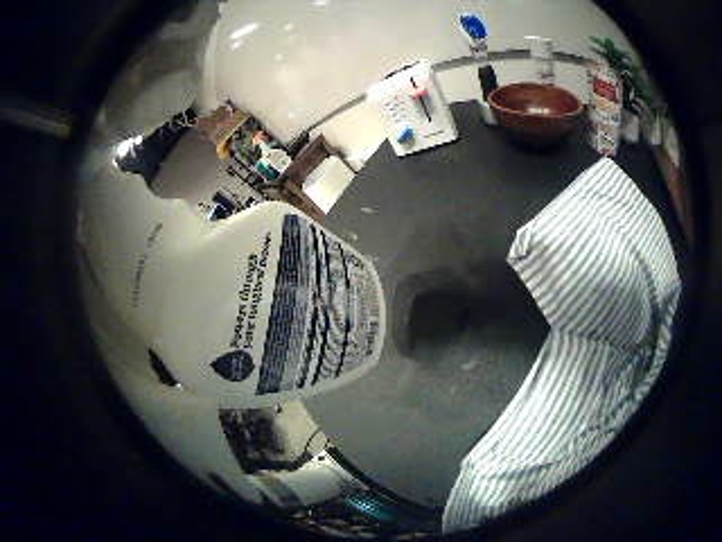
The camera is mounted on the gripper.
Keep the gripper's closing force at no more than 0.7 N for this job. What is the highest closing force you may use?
0.7 N
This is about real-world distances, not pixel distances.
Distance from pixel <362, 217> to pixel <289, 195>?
The segment joining pixel <289, 195> and pixel <362, 217> has a length of 883 mm.
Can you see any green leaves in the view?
Yes, there are green leaves near the upper right.
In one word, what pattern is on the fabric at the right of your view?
Stripes
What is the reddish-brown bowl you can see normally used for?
Holding or serving food
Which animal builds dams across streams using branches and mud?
The beaver
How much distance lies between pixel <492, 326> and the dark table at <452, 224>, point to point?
The straight-line distance between pixel <492, 326> and the dark table at <452, 224> is 152 mm.
